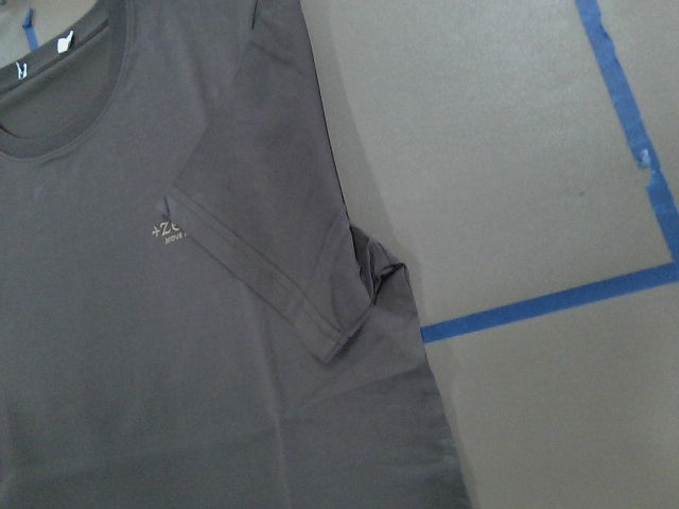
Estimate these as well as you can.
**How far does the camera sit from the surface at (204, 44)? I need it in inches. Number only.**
14.0

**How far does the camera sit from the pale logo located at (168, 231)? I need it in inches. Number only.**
14.1

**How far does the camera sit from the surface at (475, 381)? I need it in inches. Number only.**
10.9

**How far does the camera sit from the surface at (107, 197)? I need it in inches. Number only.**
14.9

